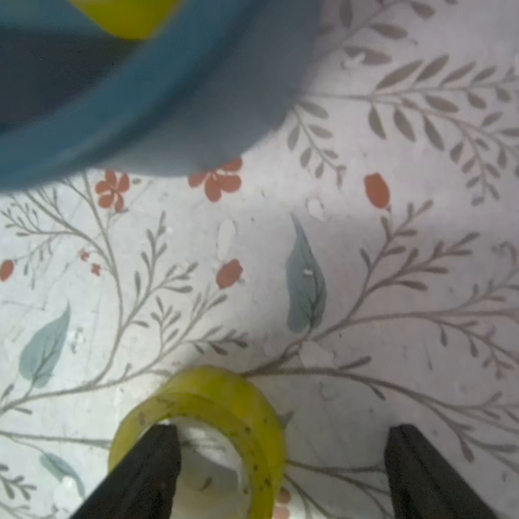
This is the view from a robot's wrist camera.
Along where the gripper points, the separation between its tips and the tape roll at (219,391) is 0.7cm.
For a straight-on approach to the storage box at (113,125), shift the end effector 1.9cm to the left and 8.3cm up.
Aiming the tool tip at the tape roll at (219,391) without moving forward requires 1.8cm to the left and 1.2cm up.
